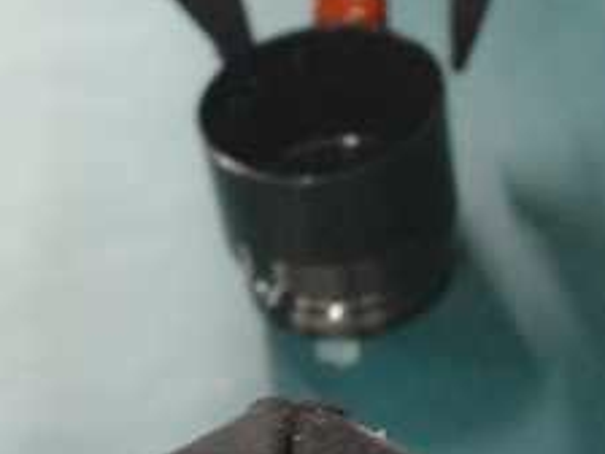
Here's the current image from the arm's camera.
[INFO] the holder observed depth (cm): 45.8
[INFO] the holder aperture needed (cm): 6.8
